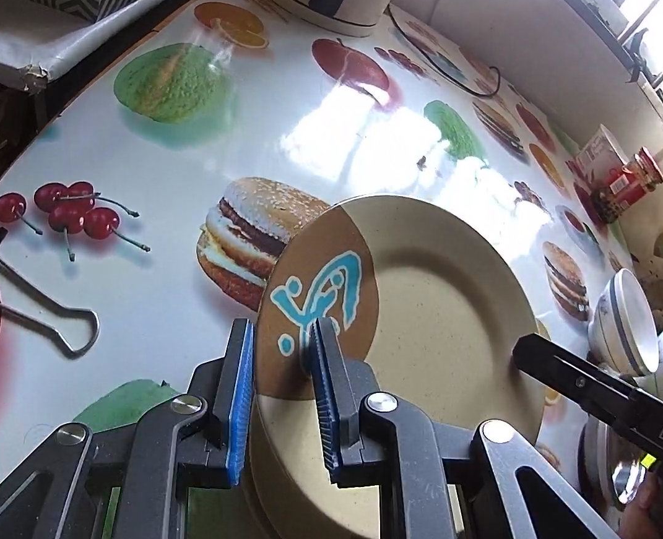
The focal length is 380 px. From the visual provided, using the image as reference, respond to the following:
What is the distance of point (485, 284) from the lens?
17.9cm

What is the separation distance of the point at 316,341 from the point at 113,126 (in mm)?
175

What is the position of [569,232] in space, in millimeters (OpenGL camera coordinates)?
(298, 38, -405)

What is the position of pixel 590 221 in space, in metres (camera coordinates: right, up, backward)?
(0.394, 0.059, -0.472)

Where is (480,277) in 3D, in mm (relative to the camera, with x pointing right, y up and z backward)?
(74, -5, -179)

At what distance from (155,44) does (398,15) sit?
41.7 cm

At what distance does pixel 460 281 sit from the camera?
17.6cm

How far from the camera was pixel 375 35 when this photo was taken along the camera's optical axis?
15.54 inches

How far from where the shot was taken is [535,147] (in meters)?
0.480

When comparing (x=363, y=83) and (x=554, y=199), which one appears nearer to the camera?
(x=363, y=83)

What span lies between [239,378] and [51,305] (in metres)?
0.109

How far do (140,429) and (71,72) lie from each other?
277mm

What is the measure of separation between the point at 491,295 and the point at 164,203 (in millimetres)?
172

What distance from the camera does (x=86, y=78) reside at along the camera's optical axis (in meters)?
0.224

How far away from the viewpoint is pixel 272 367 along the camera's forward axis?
4.42 inches

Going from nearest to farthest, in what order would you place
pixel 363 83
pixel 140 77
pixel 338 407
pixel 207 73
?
pixel 338 407 < pixel 140 77 < pixel 207 73 < pixel 363 83

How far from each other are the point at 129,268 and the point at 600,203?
2.111ft

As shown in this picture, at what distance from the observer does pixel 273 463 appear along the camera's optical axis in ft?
0.339

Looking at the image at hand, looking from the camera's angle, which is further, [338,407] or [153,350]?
[153,350]

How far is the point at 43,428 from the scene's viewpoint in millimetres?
111

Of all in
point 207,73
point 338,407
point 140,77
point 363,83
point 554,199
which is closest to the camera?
point 338,407

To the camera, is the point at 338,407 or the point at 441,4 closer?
the point at 338,407

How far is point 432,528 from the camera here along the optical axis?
0.160 ft
